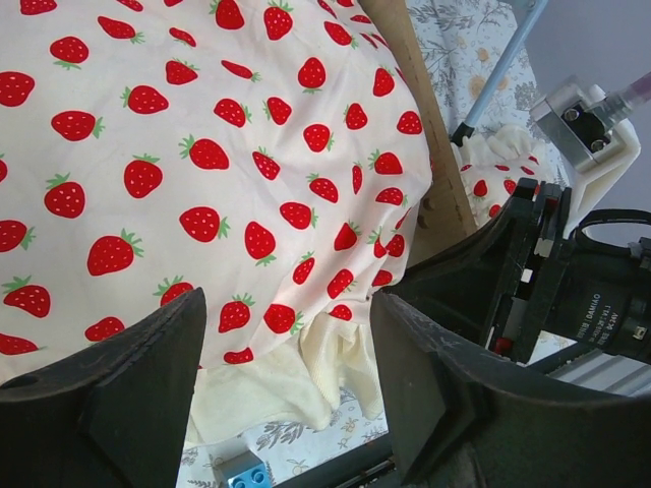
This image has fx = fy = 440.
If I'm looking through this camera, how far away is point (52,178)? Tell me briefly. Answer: Point (52,178) lies at roughly 17.1 cm from the camera.
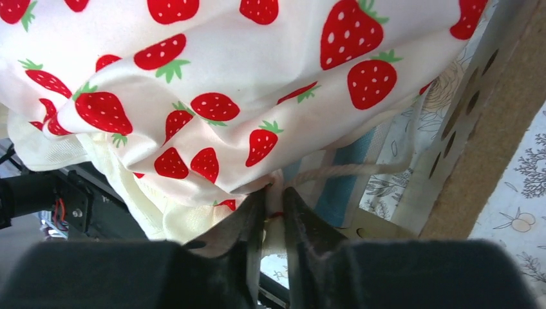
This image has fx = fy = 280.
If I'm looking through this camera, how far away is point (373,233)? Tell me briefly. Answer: Point (373,233) lies at roughly 14.5 cm from the camera.
